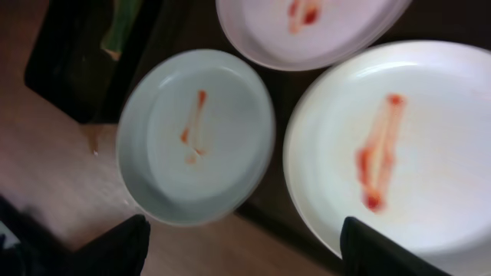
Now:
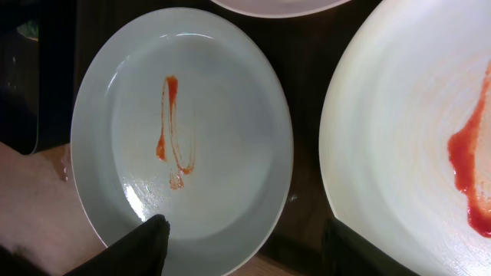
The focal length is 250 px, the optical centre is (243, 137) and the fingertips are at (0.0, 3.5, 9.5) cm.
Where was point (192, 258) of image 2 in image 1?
[192, 210]
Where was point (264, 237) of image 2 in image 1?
[241, 199]
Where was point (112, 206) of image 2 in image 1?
[139, 170]
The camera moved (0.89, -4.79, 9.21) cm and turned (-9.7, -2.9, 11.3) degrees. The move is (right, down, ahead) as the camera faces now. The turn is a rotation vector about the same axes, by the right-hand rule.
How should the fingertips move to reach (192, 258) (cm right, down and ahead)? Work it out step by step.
In image 1: (192, 210)
Lens distortion: small
With the camera's turn undone = (192, 210) rotated by (9.7, 2.9, -11.3) degrees = (217, 173)
Disparity in y = 173 - 258 = -85 px
Pixels from centre = 173 - 137 = 36 px
Depth = (focal length * move down - pixels from centre * move ahead) / disparity = (250 * (-4.79) - 36 * 9.21) / (-85) = (-1197.5 - 331.56) / (-85) = -1529.06 / (-85) = 18.0 cm
Right of the camera: about -3.7 cm
Down from the camera: about 8.9 cm
Offset = (right, down, depth) - fingertips = (-3.7, 8.9, 18.0) - (0.0, 3.5, 9.5) = (-3.7, 5.4, 8.5) cm
Between the fingers? no
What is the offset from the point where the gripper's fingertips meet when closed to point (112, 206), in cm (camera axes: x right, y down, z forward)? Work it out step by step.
In image 1: (139, 170)
Lens distortion: small
With the camera's turn undone = (139, 170) rotated by (9.7, 2.9, -11.3) degrees = (159, 145)
Disparity in y = 145 - 206 = -61 px
Pixels from centre = 145 - 137 = 8 px
Depth = (focal length * move down - pixels from centre * move ahead) / disparity = (250 * (-4.79) - 8 * 9.21) / (-61) = (-1197.5 - 73.68) / (-61) = -1271.18 / (-61) = 20.8 cm
Right of the camera: about -11.0 cm
Down from the camera: about 5.9 cm
Offset = (right, down, depth) - fingertips = (-11.0, 5.9, 20.8) - (0.0, 3.5, 9.5) = (-11.0, 2.4, 11.3) cm
Between the fingers? no
